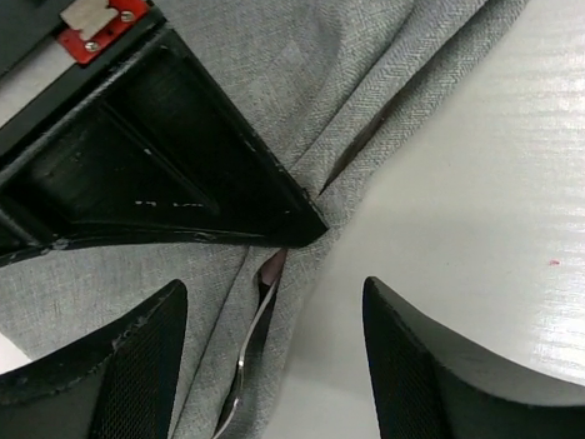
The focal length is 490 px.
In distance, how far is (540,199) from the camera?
0.147 m

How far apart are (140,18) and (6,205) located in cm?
5.8

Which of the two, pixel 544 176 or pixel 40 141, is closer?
pixel 40 141

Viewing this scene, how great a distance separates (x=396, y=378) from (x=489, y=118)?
8.8 centimetres

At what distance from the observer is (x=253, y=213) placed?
0.484ft

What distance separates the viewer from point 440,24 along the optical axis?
0.462ft

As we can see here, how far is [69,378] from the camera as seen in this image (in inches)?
3.03

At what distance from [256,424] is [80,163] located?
0.371ft

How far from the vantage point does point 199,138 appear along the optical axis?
0.130m

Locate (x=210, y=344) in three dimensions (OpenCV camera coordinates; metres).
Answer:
(-0.031, 0.047, 0.180)

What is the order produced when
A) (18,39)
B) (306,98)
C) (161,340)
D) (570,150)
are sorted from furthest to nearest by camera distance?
(306,98) → (570,150) → (161,340) → (18,39)

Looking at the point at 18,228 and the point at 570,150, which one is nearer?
the point at 18,228

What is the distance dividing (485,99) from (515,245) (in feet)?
0.149

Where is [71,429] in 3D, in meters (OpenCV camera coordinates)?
(-0.031, 0.029, 0.066)

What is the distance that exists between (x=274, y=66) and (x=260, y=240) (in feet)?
0.215

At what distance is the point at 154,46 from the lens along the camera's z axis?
0.355 feet

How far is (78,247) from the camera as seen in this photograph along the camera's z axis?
0.131 m

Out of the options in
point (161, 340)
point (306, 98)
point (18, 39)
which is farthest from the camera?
point (306, 98)

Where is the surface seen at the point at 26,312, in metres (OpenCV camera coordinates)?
(-0.130, 0.045, 0.232)

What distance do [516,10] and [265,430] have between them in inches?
6.59

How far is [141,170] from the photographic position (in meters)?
0.130

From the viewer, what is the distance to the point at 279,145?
177 millimetres

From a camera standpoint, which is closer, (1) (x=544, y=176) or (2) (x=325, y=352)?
(1) (x=544, y=176)
